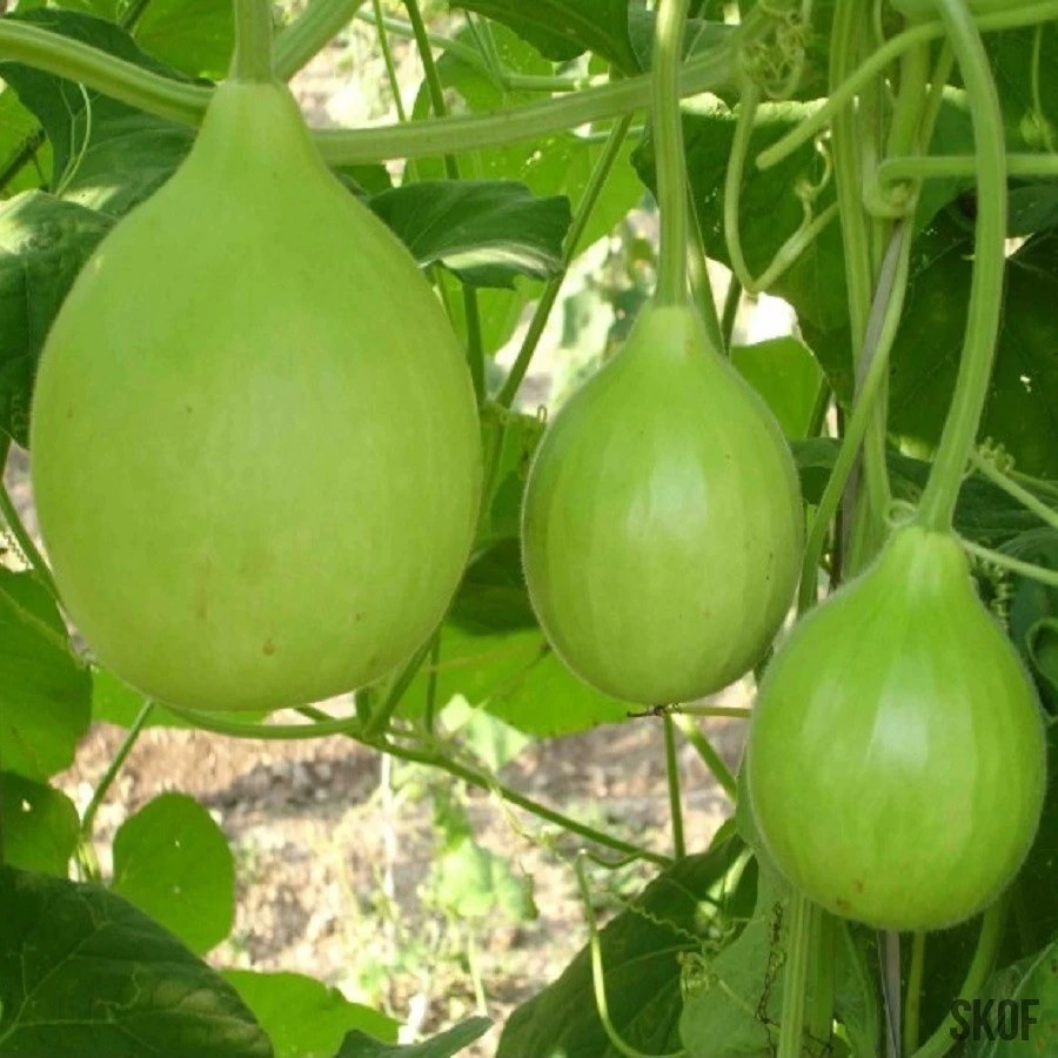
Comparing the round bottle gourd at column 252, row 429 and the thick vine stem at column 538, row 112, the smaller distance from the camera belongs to the round bottle gourd.
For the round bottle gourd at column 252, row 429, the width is 5.4 in.
